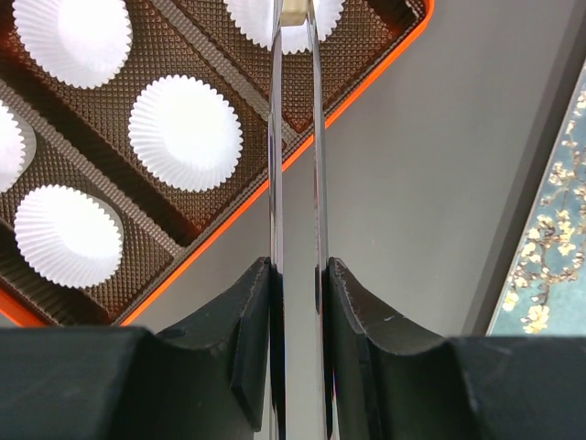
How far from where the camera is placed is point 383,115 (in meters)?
0.256

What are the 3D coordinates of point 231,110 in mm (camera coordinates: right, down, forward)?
(-41, -68, 222)

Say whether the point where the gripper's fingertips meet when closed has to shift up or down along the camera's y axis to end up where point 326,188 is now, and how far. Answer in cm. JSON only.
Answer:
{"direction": "up", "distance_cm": 4.3}

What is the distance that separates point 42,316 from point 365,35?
291 millimetres

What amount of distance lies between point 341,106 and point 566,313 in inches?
9.81

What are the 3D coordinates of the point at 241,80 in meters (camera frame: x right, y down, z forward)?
(-0.033, -0.081, 0.206)

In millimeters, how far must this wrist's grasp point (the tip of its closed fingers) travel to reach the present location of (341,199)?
130

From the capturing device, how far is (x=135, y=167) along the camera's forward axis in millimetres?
254

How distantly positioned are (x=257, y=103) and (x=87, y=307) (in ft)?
0.661

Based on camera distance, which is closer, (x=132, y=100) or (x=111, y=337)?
(x=111, y=337)

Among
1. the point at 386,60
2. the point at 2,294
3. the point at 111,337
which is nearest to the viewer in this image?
the point at 111,337

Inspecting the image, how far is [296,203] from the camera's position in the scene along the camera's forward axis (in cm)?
27.1

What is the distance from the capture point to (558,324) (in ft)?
0.934

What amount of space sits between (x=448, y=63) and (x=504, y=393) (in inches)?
10.45

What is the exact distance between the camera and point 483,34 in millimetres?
243

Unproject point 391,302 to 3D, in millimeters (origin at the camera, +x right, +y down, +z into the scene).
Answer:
(75, 66, 288)

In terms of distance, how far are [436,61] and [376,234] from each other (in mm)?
129

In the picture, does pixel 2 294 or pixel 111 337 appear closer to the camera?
pixel 111 337

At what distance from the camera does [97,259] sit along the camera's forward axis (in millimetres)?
248

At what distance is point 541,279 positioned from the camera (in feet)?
0.909

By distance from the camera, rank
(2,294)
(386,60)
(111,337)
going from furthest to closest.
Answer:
(2,294) > (386,60) > (111,337)

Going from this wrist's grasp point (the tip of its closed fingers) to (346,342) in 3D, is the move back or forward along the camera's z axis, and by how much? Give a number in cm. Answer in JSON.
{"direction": "back", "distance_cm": 6.7}

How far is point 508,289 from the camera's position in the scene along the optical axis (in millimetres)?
280

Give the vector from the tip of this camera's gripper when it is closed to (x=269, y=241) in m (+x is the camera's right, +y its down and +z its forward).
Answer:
(-0.023, -0.003, 0.129)

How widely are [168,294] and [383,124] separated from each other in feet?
0.701

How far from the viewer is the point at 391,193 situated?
268 millimetres

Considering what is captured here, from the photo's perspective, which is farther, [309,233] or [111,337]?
[309,233]
